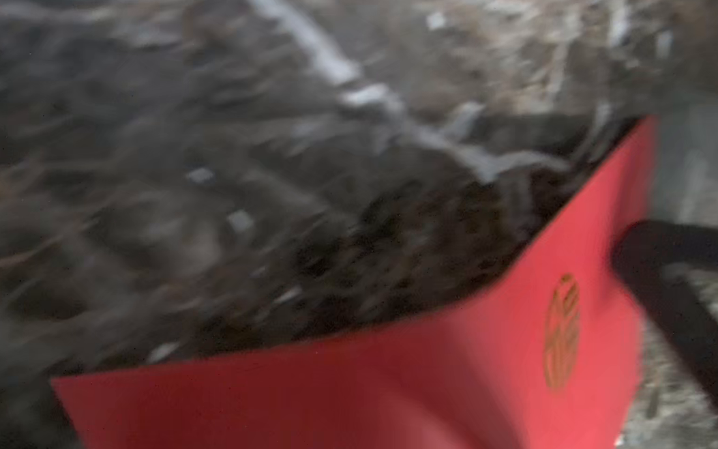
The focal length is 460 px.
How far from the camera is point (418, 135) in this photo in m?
0.12

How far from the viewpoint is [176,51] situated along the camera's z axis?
0.08 m

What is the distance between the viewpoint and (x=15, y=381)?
0.07 meters

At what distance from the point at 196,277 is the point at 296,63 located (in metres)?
0.05

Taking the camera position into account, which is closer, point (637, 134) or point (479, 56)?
point (479, 56)

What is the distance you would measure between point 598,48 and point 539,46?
2.9 centimetres

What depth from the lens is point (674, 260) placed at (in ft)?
0.43

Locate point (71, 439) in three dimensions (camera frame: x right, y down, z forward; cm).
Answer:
(-5.5, 3.8, 8.0)

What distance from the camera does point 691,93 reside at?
0.20 metres

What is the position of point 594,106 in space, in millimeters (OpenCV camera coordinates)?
(76, -35, 160)

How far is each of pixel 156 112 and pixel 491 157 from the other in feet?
0.30

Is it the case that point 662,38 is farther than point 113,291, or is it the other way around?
point 662,38

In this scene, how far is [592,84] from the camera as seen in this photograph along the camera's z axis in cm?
15.8

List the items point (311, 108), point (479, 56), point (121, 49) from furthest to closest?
point (479, 56) → point (311, 108) → point (121, 49)

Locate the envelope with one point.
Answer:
(318, 429)

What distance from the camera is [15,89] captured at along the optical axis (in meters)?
0.07

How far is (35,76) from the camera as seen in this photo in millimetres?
71
